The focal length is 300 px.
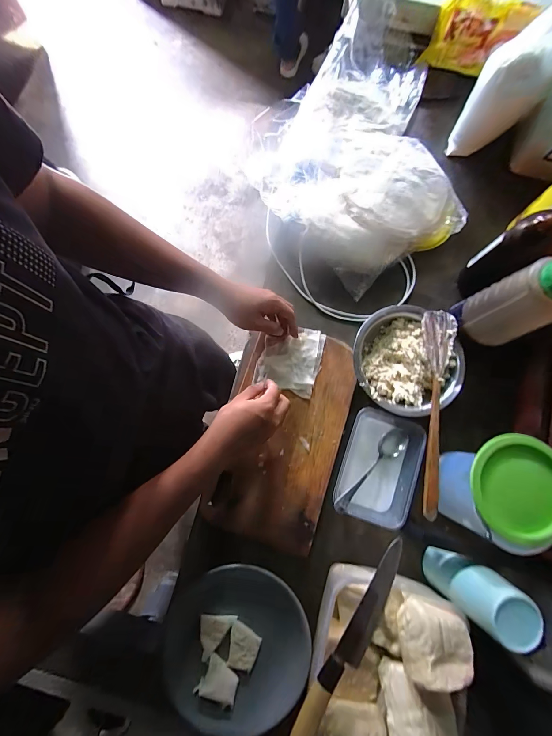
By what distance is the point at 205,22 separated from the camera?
5.745 feet

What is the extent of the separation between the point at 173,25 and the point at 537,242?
8.152 feet

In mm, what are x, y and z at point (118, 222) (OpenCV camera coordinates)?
(-208, -191, 398)

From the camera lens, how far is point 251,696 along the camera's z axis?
1.449 ft

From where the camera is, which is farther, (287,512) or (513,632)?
(287,512)

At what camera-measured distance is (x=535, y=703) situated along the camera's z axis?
0.35 metres

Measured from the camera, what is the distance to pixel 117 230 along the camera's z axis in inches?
15.88

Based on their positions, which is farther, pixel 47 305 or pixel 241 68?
pixel 241 68

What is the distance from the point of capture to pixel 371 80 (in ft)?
2.12

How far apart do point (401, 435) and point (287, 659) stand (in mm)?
385

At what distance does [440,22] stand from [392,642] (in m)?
1.10

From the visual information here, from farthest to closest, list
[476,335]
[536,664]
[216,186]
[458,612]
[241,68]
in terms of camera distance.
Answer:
[241,68] > [216,186] > [476,335] > [458,612] > [536,664]

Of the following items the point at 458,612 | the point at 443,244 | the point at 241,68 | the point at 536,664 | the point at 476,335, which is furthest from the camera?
the point at 241,68

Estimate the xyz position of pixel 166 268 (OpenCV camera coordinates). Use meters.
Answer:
(-0.161, -0.145, 0.441)

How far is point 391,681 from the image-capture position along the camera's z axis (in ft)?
1.29

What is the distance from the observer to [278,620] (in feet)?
1.52

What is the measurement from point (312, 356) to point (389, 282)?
8.57 inches

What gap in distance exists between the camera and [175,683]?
0.45 metres

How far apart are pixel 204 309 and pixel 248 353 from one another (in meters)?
0.88

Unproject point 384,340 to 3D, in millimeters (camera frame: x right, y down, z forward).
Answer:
(196, -50, 545)

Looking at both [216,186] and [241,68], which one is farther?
[241,68]

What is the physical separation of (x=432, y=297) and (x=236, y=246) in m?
1.22

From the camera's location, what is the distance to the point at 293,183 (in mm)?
583
